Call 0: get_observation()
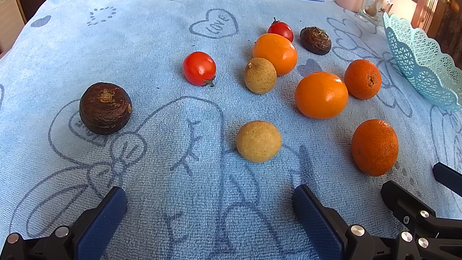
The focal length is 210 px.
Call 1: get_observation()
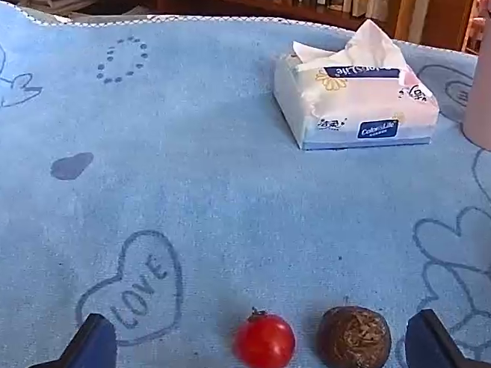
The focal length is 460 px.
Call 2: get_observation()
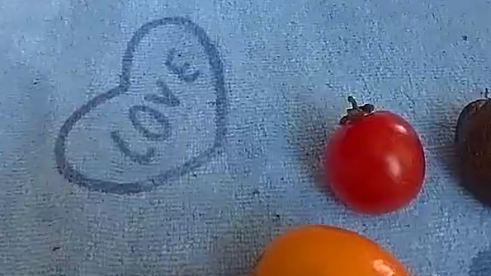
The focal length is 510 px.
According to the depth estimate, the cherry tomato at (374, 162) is 136 mm from the camera.
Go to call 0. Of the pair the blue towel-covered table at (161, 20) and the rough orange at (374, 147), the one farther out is the blue towel-covered table.
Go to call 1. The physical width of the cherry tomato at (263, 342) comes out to 30 mm.
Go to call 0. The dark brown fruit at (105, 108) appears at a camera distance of 125 mm.
